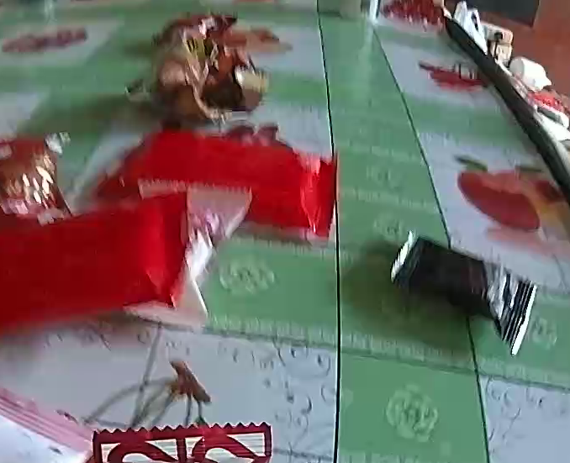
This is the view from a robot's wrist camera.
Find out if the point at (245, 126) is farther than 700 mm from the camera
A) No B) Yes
A) No
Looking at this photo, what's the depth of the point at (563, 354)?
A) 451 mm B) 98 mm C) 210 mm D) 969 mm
C) 210 mm
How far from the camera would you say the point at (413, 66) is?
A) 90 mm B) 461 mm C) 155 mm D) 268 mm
B) 461 mm
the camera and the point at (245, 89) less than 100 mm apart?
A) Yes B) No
B) No
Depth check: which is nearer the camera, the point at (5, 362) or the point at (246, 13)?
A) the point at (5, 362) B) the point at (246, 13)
A) the point at (5, 362)
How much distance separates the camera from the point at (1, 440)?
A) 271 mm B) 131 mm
B) 131 mm
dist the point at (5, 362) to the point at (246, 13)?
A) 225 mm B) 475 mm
B) 475 mm
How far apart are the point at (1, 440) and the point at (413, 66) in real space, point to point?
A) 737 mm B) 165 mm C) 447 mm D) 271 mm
C) 447 mm
